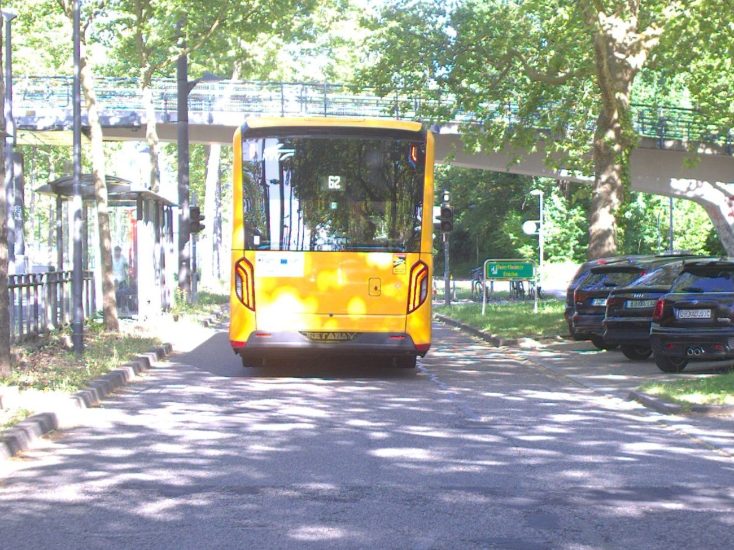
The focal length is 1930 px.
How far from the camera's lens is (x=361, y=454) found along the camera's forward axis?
15279mm

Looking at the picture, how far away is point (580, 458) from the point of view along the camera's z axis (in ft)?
49.3

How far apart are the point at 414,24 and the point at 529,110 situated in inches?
654

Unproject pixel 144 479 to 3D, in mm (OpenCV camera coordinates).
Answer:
(-1537, 1404, 13378)

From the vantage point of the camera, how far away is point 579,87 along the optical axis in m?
46.4

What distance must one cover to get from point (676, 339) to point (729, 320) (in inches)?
34.2

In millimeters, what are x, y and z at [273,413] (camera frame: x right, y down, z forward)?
(-921, 1364, 19087)

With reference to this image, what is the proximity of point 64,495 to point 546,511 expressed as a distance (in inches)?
122

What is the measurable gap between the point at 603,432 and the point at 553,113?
29.6 meters

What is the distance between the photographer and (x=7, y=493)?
12479 mm

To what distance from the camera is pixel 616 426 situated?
1807cm

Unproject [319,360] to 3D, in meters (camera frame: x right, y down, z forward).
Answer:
(-0.61, 1.10, 24.96)

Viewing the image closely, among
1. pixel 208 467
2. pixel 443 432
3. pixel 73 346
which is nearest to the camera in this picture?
pixel 208 467

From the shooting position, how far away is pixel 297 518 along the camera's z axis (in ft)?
37.3

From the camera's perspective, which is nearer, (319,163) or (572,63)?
(319,163)

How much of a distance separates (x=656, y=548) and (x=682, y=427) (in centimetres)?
744

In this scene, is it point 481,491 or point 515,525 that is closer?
point 515,525

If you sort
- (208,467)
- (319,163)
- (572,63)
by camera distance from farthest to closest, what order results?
(572,63)
(319,163)
(208,467)

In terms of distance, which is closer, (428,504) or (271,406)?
(428,504)

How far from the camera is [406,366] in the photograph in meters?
23.4

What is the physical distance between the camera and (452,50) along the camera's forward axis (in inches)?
1792

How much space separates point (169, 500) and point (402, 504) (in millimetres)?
1476

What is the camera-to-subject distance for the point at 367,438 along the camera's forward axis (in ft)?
54.4
